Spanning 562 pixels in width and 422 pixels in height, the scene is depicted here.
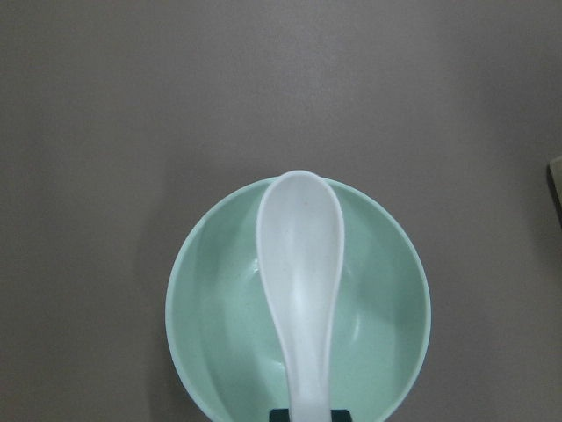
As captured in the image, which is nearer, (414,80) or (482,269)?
(482,269)

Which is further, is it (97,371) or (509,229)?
(509,229)

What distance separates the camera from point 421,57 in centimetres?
30.7

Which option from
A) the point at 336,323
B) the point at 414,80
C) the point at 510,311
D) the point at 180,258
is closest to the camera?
the point at 180,258

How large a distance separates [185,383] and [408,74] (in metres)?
0.26

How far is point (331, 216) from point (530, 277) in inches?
7.85

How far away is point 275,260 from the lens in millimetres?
153

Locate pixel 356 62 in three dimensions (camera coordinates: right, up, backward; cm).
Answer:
(5.5, 11.0, -29.8)

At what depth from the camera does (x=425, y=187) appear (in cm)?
28.5

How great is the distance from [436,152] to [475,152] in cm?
3.0

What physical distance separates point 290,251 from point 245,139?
0.453 feet

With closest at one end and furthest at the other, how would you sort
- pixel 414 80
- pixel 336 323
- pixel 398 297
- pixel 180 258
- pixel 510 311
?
1. pixel 180 258
2. pixel 398 297
3. pixel 336 323
4. pixel 510 311
5. pixel 414 80

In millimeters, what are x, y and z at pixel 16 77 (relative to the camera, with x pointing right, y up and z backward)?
(-171, 88, -263)

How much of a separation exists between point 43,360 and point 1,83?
0.17 metres

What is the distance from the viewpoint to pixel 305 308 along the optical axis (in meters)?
0.14

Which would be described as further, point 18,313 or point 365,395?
point 18,313

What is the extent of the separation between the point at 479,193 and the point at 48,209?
0.936 ft

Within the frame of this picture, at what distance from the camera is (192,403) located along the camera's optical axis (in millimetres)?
235

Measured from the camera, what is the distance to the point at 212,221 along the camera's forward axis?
0.684 ft

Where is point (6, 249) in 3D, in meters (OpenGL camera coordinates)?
(-0.162, -0.021, -0.240)

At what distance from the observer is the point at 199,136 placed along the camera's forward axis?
0.27 metres

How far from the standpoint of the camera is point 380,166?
28.4 centimetres

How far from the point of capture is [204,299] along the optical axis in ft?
0.74
